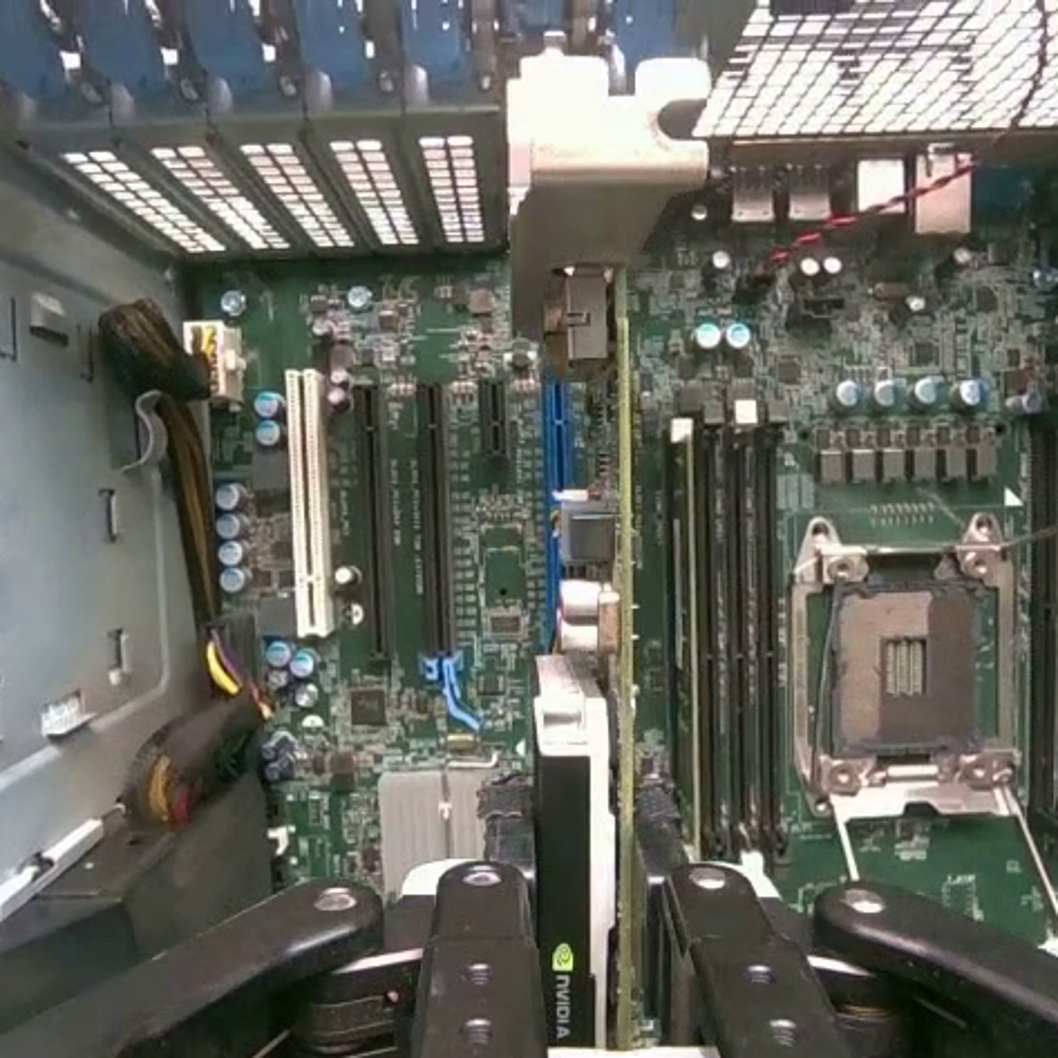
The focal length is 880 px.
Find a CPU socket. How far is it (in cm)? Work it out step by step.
Location: (902, 631)
Endpoints: (901, 550), (905, 811)
Apparent size = sqrt((905 - 901)^2 + (811 - 550)^2) = 261 px
Physical size ≈ 8.7 cm
Depth = focal length * physical size / apparent size = 880 * 8.7 / 261 = 29.3 cm
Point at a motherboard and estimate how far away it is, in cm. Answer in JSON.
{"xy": [873, 403], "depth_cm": 29.0}
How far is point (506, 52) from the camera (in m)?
0.179
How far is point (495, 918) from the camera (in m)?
0.096
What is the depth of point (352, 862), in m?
0.302
